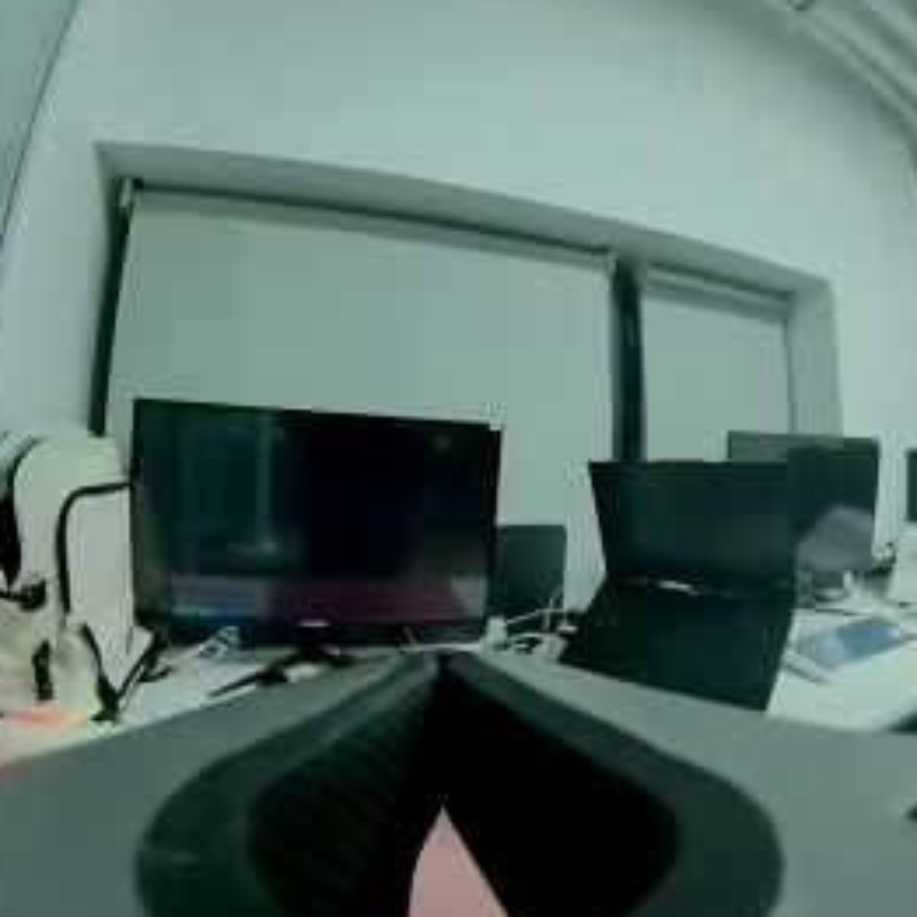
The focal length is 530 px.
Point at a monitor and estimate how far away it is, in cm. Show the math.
Position in the image: (278, 523)
Edge pixels: (306, 638), (316, 414)
Size in pixels = √((316 - 306)² + (638 - 414)²) = 224 px
Physical size ≈ 38.1 cm
Distance = focal length · physical size / size in pixels = 530 · 38.1 / 224 = 90.1 cm
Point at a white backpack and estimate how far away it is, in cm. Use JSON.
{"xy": [54, 579], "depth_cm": 58.6}
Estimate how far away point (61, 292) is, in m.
0.911
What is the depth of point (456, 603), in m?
0.905
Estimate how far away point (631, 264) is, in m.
1.537
